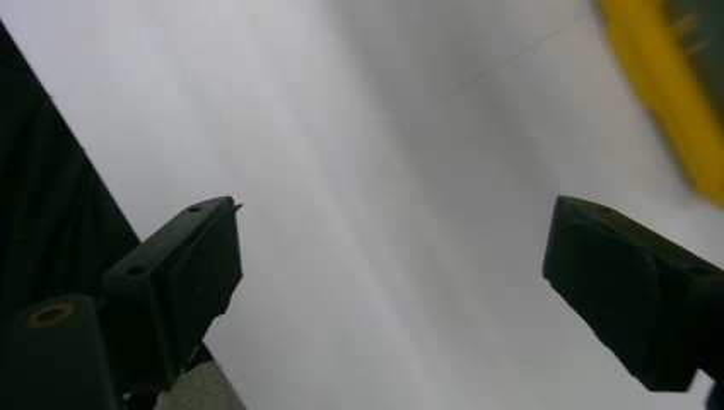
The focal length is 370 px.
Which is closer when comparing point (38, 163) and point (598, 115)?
point (598, 115)

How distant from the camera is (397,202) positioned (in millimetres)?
242

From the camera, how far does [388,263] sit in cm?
24.4

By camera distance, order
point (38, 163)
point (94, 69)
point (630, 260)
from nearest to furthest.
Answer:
point (630, 260) → point (94, 69) → point (38, 163)

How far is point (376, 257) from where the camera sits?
243mm

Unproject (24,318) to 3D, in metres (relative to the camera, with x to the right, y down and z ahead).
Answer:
(-0.053, 0.018, 0.058)

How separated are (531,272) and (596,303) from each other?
0.180 m

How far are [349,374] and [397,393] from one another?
35 millimetres

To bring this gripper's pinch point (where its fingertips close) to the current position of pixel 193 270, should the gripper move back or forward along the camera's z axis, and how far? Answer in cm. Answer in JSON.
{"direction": "back", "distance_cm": 3.9}

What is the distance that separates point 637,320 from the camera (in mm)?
70

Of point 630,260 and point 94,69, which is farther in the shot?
point 94,69

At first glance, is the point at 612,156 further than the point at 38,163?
No

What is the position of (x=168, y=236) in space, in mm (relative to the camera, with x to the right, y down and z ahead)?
(-39, 7, 76)

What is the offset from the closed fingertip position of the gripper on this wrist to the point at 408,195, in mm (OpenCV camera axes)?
(22, -12, 129)

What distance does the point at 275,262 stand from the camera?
0.242 m

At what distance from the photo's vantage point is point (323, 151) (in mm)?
238

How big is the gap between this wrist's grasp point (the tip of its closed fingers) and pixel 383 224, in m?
0.130

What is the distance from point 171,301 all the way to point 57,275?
0.305 m

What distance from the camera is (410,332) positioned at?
0.247 m

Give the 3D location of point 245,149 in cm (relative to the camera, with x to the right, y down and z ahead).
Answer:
(-7.4, -3.5, 23.6)

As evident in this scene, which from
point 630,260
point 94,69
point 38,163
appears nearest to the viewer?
point 630,260

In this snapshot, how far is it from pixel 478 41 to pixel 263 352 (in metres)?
0.246

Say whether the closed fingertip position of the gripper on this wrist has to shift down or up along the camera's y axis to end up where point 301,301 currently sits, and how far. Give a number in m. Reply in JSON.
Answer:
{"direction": "down", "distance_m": 0.057}

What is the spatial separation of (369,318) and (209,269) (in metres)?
0.181

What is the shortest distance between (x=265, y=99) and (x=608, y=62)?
0.729 feet

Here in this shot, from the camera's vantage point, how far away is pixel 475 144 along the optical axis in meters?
0.241

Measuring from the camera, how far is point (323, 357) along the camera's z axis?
0.246 m
